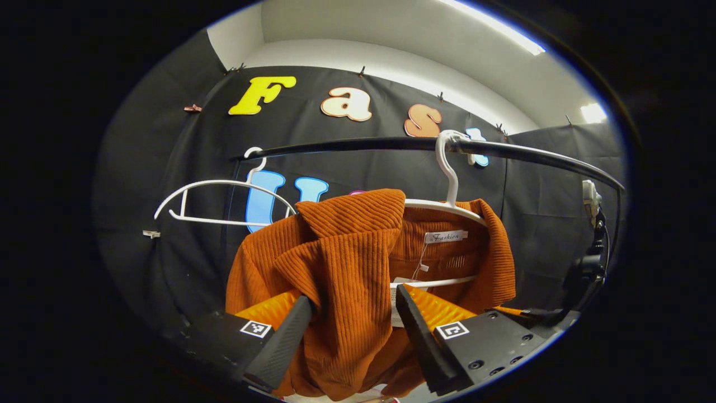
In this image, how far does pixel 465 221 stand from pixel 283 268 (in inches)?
7.42

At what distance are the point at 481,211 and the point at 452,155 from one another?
2.353ft

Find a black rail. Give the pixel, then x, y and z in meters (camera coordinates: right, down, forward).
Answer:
(391,144), at (0.041, -0.080, 0.200)

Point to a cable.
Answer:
(608, 240)

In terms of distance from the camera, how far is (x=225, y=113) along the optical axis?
1.978 feet

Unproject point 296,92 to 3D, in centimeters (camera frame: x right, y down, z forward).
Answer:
(-29.5, -61.6, 67.1)

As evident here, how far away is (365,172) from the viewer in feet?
2.269

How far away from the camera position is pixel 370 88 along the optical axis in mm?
738

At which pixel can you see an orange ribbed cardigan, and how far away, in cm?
(347, 263), 10.9 cm

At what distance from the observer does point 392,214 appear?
123mm

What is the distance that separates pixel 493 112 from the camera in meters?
1.011

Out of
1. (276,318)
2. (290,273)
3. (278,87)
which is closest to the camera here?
(276,318)

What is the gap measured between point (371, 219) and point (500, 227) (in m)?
0.155

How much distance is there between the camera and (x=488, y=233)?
168 millimetres

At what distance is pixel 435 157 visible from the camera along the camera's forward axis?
29.48 inches

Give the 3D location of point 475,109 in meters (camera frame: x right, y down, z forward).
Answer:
(0.876, -0.797, 0.933)

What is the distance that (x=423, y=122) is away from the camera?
756 millimetres

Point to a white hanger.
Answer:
(447, 168)

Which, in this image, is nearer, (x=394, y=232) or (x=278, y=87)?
(x=394, y=232)

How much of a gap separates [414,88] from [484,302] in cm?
111.0

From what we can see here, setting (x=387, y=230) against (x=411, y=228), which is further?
(x=411, y=228)
